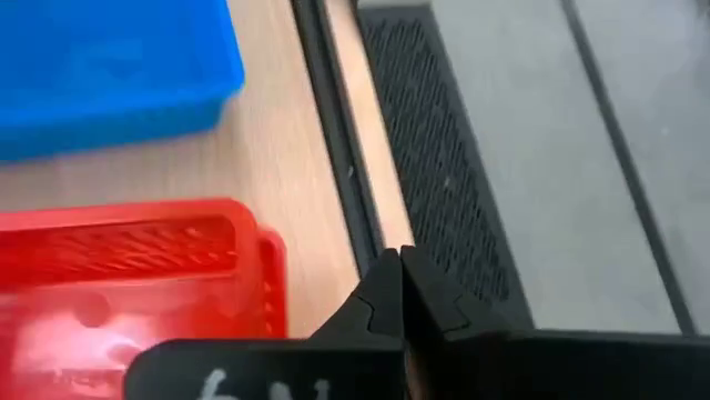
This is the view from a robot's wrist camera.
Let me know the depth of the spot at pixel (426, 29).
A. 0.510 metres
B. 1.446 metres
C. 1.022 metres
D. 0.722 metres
C. 1.022 metres

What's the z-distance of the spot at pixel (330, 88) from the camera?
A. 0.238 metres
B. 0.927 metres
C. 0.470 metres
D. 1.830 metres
A. 0.238 metres

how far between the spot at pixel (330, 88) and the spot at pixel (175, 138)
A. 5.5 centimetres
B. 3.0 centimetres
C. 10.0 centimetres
C. 10.0 centimetres

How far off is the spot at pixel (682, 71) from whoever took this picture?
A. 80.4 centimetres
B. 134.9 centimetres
B. 134.9 centimetres

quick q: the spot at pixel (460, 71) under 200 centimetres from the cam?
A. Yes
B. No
A. Yes

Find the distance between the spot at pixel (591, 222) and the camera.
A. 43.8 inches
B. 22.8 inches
A. 43.8 inches

